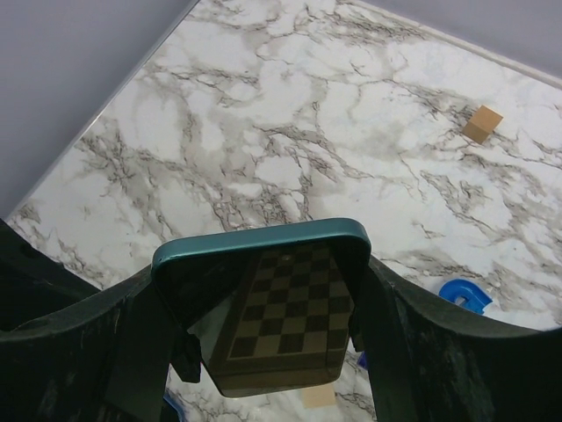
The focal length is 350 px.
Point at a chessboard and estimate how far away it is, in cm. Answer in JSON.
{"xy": [284, 336], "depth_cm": 14.2}
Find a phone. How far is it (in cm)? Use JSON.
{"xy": [264, 294], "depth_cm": 12.1}
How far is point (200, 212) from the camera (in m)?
0.41
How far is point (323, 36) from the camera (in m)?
0.45
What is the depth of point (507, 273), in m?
0.33
